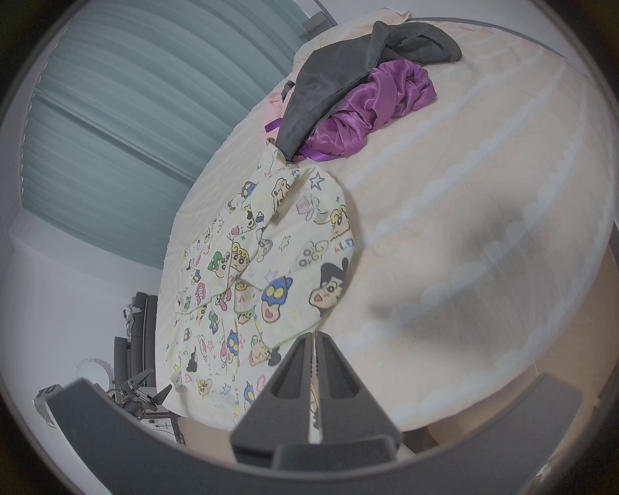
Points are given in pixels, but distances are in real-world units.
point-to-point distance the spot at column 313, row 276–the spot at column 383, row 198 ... 11 centimetres.
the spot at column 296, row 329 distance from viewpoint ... 15 centimetres.
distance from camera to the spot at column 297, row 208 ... 23 centimetres.
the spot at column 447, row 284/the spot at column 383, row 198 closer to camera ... The spot at column 447, row 284.
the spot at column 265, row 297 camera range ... 17 centimetres.
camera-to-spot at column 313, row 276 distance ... 15 centimetres.
